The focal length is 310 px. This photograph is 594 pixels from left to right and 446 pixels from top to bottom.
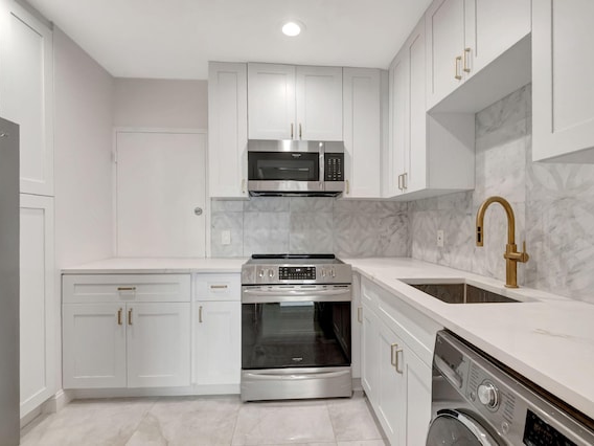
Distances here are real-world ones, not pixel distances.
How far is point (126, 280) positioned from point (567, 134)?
2.35 metres

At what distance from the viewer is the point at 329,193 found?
97.9 inches

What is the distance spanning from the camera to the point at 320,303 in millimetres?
2130

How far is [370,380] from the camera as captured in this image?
75.3 inches

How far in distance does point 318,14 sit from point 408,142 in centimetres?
95

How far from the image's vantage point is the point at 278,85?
7.81ft

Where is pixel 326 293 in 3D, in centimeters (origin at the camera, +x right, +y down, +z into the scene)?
(20, 48, 213)

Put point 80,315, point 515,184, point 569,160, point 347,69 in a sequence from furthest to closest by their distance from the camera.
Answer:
1. point 347,69
2. point 80,315
3. point 515,184
4. point 569,160

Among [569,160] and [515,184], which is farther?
[515,184]

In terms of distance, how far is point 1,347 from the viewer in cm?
140

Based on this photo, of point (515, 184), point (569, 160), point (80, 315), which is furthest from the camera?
point (80, 315)

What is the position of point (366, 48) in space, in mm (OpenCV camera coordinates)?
(489, -1223, 2186)

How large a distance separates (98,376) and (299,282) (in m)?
1.46

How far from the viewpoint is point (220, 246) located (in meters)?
2.71

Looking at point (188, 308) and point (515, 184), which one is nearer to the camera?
point (515, 184)

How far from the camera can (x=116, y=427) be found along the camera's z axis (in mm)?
1850

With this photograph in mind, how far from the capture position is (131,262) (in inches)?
94.8

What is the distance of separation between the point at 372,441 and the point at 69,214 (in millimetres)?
2370

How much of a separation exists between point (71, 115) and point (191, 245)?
1269 mm

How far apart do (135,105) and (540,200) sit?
9.73ft

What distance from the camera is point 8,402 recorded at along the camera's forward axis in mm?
1448

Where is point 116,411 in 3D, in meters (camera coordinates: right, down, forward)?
(-1.16, 1.21, 2.01)
